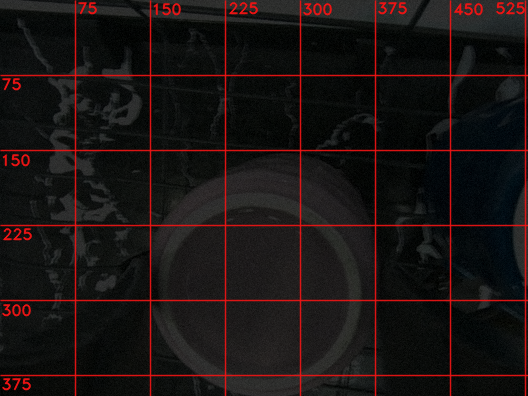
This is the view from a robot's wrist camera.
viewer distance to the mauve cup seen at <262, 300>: 0.122 meters
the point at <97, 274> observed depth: 0.267 meters
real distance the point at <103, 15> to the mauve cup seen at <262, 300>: 0.173 meters
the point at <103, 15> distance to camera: 0.214 meters
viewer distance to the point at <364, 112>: 0.230 meters
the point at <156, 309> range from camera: 0.097 meters
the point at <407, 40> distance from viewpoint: 0.223 meters
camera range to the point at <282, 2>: 0.164 meters
